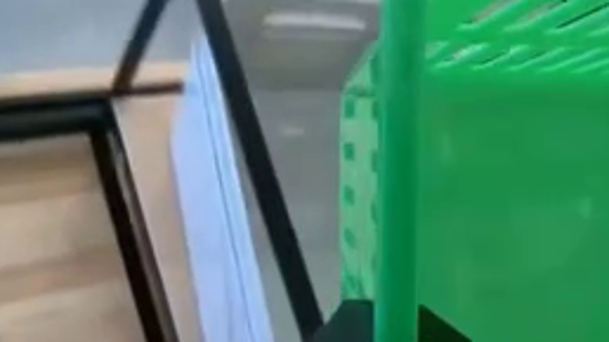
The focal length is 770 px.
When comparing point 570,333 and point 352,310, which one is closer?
point 352,310

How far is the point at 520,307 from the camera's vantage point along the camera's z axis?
0.554 ft

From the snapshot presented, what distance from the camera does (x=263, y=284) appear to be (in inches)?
12.14

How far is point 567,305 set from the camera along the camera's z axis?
6.71 inches

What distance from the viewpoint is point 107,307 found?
43.1 cm

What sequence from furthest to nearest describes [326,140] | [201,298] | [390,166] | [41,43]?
[41,43]
[326,140]
[201,298]
[390,166]

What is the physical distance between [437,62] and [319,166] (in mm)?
305

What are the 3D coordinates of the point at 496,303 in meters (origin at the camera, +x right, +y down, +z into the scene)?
(0.043, 0.030, 0.168)

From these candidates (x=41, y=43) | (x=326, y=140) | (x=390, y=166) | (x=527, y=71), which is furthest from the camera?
(x=41, y=43)

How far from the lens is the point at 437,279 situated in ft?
0.548

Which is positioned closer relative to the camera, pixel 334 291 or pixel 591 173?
pixel 591 173

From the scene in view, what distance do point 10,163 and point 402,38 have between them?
410mm

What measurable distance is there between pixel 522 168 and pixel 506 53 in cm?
2.9

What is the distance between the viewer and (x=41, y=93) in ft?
1.541

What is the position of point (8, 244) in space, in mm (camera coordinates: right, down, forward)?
(-164, 41, 427)

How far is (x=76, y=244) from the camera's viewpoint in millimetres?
442

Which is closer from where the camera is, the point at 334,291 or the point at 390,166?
the point at 390,166

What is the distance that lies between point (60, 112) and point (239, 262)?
0.667 ft

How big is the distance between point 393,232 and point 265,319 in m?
0.234

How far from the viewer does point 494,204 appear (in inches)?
6.65

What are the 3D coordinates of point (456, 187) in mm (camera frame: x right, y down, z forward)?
(34, 4, 168)

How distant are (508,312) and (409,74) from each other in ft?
0.336

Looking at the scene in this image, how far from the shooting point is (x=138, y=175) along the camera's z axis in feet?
1.495
